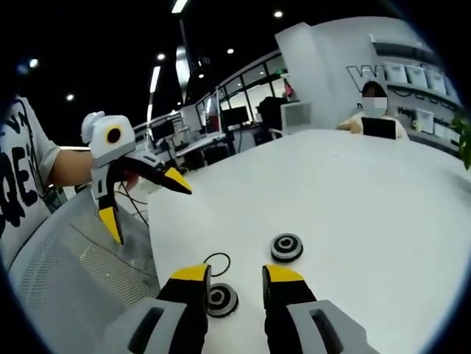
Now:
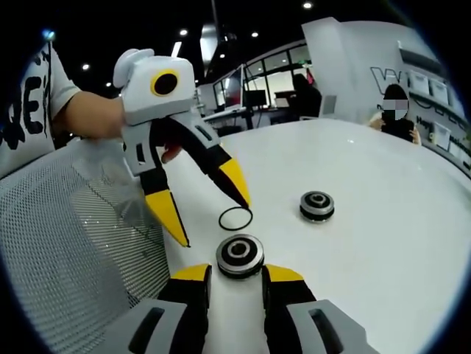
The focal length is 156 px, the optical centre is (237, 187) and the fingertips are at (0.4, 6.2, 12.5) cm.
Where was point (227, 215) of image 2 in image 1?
[209, 261]
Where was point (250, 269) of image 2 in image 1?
[227, 311]
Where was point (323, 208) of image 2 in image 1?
[291, 251]
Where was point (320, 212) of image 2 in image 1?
[289, 256]
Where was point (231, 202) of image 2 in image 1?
[211, 247]
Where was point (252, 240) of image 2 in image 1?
[227, 288]
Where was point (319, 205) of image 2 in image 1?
[288, 249]
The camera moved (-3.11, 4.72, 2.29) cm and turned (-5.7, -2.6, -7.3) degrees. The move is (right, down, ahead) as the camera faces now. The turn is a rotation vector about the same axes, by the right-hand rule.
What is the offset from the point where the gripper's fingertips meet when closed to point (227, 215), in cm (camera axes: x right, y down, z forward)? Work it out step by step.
Match in image 1: (209, 261)
Lens distortion: too large to triangulate
Depth by eye ≈ 19.8 cm
Right of the camera = (x − centre x) × depth / focal length = (227 − 237) × 19.8 / 156 = -1.3 cm
Down from the camera = (y − centre y) × depth / focal length = (215 − 187) × 19.8 / 156 = 3.6 cm
Offset = (right, down, depth) − fingertips = (-1.3, 3.6, 19.8) − (0.4, 6.2, 12.5) = (-1.7, -2.6, 7.3) cm
Between the fingers? no
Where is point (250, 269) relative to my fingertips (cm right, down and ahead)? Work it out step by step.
Match in image 1: (227, 311)
Lens distortion: too large to triangulate
Depth by eye ≈ 11.4 cm
Right of the camera ≈ 1.1 cm
Down from the camera ≈ 6.7 cm
Offset = (right, down, depth) − fingertips = (1.1, 6.7, 11.4) − (0.4, 6.2, 12.5) = (0.7, 0.5, -1.1) cm
Between the fingers? yes
